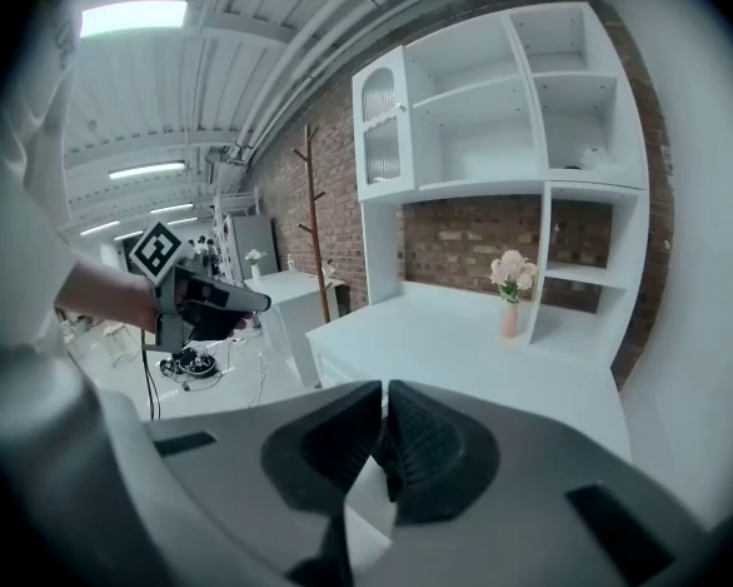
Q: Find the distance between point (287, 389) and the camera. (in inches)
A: 55.4 inches
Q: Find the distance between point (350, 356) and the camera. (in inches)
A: 23.0 inches
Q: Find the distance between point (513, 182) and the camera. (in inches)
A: 15.5 inches
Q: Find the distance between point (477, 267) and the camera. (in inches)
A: 31.3 inches
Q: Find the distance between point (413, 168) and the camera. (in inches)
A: 22.1 inches
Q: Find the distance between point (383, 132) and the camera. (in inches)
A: 23.6 inches
